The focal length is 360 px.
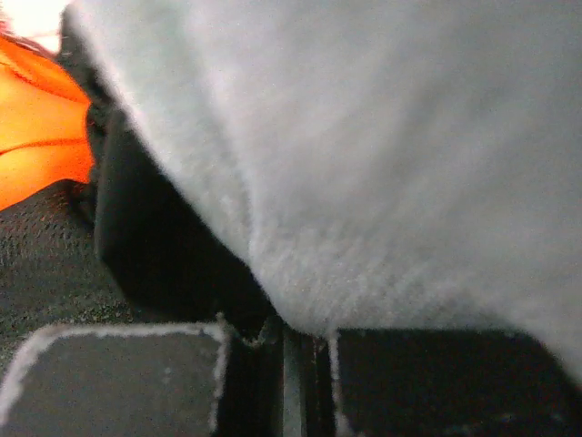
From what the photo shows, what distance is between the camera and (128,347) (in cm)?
3.3

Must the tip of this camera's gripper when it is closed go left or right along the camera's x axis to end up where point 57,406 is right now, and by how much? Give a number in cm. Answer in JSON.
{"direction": "left", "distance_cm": 1.9}

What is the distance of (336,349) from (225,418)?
1.2 centimetres

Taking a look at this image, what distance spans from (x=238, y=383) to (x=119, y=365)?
0.013 meters

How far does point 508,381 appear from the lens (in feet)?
0.102

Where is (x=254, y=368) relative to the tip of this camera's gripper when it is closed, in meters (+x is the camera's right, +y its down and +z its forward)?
(-0.004, 0.002, -0.105)

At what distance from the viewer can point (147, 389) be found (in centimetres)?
3.1

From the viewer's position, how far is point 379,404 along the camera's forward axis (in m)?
0.030

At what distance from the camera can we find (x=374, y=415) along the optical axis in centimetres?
3.0

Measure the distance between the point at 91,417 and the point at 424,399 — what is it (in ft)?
0.093

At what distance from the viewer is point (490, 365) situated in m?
0.032

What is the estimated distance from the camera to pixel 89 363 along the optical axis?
0.106ft

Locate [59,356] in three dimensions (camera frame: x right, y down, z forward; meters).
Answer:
(-0.022, 0.013, 0.033)

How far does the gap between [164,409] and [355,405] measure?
0.053 ft

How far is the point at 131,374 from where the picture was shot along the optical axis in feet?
0.104

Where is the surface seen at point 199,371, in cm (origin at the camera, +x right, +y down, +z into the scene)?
(-0.9, 1.4, 3.2)

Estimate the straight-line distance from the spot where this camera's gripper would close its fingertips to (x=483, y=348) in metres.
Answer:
0.118

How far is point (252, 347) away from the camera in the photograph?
0.043m

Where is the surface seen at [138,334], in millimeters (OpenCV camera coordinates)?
(-15, 11, 34)
